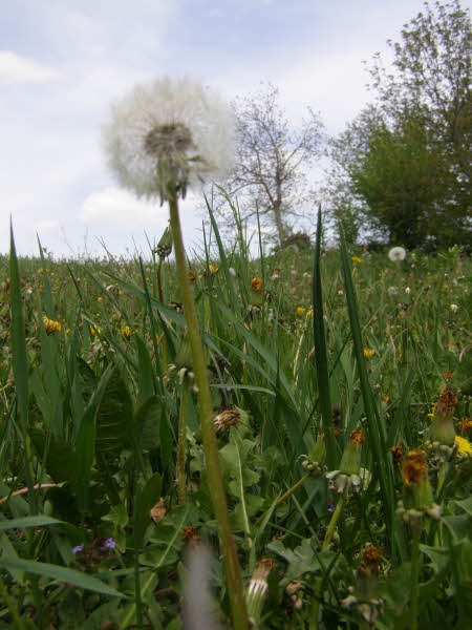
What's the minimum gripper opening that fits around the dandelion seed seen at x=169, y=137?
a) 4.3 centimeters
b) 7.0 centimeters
a
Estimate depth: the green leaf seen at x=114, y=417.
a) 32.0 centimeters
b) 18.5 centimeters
a
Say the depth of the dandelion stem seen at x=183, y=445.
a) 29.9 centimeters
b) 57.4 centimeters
a
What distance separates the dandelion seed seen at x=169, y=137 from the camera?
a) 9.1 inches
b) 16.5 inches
a
